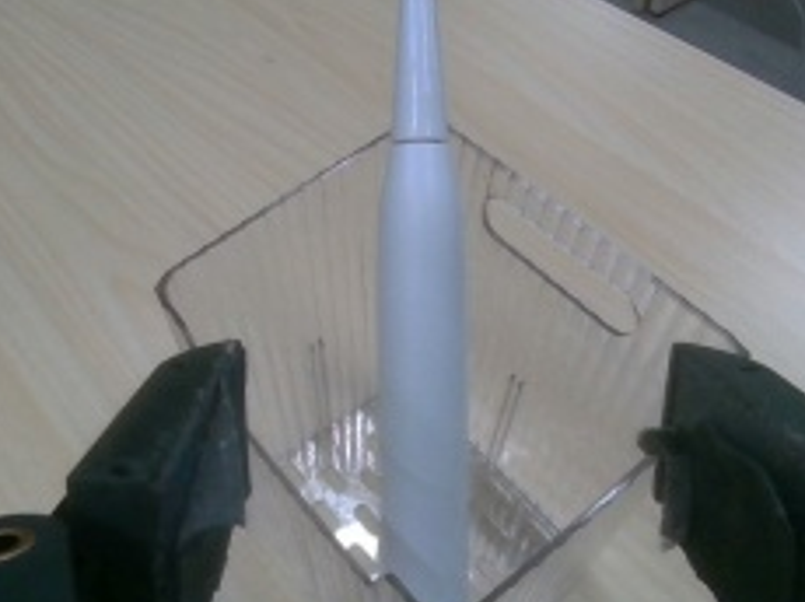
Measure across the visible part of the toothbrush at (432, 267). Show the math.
Real size ≈ 2.2 cm
Edges: (379, 267), (463, 267)
Size in pixels = 463 - 379 = 84 px
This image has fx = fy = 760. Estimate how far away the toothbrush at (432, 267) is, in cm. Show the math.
Distance from the camera = focal length × real size / size in pixels = 760 × 2.2 / 84 = 19.9 cm
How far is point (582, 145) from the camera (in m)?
0.385
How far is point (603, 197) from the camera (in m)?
0.361
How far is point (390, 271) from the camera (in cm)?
19.5
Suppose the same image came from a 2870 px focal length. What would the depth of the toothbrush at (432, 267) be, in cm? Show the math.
Distance from the camera = focal length × real size / size in pixels = 2870 × 2.2 / 84 = 75.2 cm
